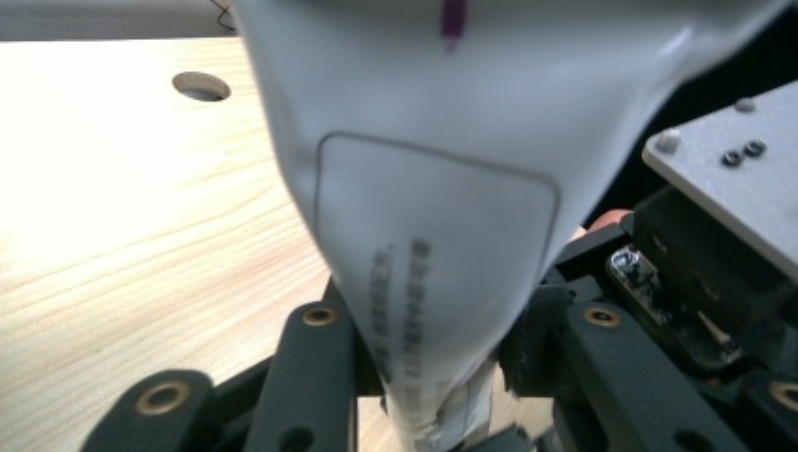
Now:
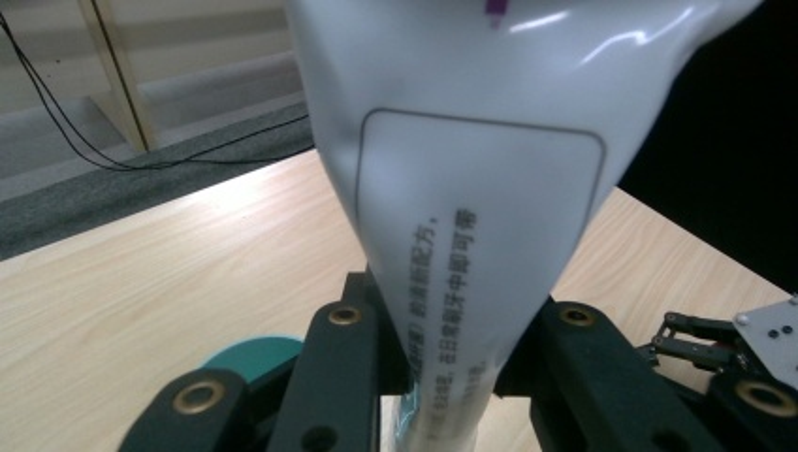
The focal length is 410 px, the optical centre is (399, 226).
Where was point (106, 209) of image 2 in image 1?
out of view
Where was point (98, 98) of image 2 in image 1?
out of view
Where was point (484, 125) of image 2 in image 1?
moved
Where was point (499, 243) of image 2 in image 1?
moved
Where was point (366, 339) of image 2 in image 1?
on the gripper
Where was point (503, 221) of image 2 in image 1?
moved
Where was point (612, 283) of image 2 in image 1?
hidden
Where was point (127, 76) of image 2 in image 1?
out of view
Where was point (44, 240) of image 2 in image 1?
out of view
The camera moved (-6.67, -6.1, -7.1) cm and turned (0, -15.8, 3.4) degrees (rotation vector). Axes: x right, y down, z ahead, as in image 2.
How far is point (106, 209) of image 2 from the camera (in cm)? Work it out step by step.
Same point in image 1: out of view, so can't triangulate
Depth ~ 117.6 cm
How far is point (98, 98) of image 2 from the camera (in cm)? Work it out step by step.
Same point in image 1: out of view, so can't triangulate
Depth ~ 142.2 cm
